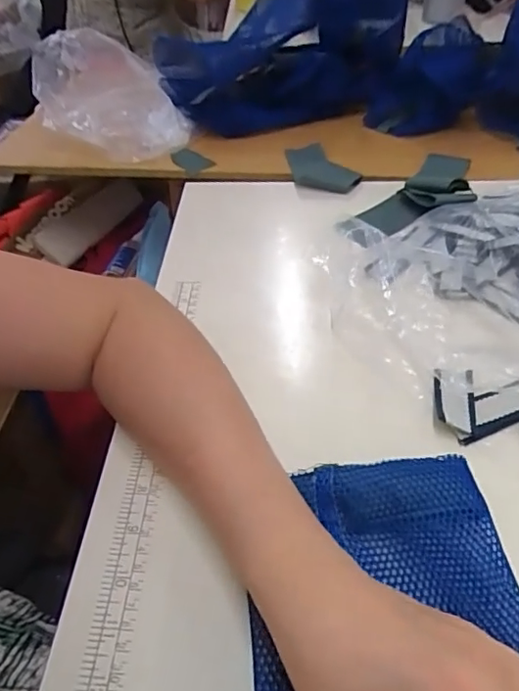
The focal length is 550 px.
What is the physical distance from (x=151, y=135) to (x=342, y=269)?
12.00 inches

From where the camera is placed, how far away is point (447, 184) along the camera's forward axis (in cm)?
52.7

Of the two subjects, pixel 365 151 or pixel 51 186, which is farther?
pixel 51 186

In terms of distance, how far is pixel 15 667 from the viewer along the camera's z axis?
1.263ft

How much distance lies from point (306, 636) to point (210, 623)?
83mm

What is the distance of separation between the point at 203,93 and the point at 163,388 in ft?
1.641

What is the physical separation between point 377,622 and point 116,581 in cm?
15.3

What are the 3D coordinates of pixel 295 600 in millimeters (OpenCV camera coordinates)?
(15, 108, 231)

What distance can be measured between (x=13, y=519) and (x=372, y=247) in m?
0.611

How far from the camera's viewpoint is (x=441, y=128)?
2.267ft

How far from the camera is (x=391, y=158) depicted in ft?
2.074

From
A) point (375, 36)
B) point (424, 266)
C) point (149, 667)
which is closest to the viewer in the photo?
point (149, 667)

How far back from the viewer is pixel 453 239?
1.578 feet

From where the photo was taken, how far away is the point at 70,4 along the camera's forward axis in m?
1.288

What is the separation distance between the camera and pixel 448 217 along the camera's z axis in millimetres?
506

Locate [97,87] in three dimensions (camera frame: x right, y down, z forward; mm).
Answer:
(-192, -305, 645)

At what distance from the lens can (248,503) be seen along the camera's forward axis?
266 millimetres

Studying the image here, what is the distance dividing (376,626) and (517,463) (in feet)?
0.559

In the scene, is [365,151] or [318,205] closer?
[318,205]

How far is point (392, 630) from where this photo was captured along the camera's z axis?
0.712 feet

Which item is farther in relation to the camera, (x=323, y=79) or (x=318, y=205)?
(x=323, y=79)

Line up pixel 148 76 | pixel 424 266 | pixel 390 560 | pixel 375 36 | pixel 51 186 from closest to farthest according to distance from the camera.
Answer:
pixel 390 560, pixel 424 266, pixel 148 76, pixel 375 36, pixel 51 186

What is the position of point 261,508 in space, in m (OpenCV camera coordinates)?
(0.001, 0.079, 0.264)
